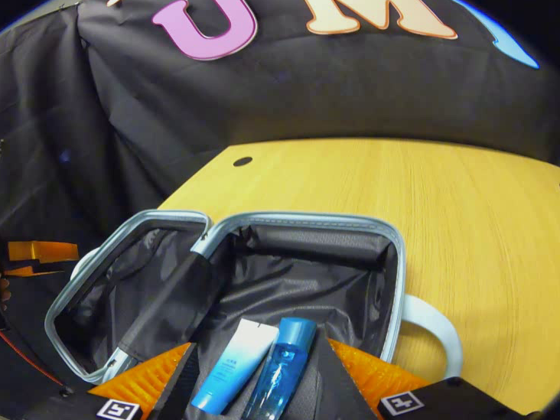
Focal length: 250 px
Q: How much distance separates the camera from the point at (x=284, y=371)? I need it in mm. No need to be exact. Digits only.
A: 179
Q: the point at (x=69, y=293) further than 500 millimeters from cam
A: No
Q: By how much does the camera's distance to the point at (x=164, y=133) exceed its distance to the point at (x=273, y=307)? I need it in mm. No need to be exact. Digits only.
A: 492
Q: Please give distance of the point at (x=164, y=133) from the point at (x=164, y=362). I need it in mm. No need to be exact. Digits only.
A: 856
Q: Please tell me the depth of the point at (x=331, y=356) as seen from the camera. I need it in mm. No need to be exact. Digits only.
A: 105
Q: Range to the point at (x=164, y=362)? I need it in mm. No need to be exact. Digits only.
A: 91
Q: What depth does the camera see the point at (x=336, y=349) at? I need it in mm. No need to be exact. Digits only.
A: 111
